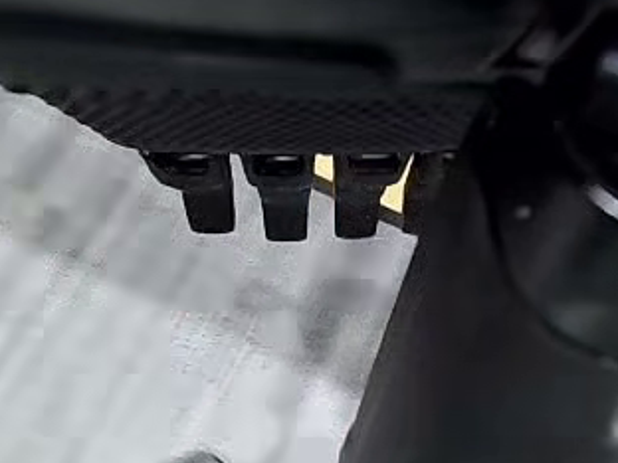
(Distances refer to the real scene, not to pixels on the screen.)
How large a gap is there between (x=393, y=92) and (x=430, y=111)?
0.041 ft

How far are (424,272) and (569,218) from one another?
0.02 meters

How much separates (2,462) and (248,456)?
236 mm

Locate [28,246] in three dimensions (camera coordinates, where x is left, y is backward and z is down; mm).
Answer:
(313, -681, 19)

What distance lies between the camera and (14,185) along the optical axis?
2.352 feet

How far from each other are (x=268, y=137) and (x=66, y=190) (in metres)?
0.69

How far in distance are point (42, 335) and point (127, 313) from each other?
0.09m

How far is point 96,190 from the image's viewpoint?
28.51 inches

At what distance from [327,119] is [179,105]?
0.062 ft

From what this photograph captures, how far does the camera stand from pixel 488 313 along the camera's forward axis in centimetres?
5.0

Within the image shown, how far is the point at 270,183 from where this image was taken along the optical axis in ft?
0.51

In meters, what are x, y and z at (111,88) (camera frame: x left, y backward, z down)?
(0.021, -0.068, -0.015)

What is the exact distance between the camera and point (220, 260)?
2.286 feet

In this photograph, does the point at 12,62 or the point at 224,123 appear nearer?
the point at 12,62

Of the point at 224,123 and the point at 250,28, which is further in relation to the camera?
the point at 224,123

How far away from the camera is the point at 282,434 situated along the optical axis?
60.9cm

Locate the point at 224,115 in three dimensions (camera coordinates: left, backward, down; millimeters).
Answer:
(11, -81, -15)

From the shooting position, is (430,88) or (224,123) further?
(224,123)

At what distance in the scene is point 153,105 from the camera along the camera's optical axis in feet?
0.26

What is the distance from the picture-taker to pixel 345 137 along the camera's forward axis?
8.7cm

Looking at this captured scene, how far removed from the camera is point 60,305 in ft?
2.13
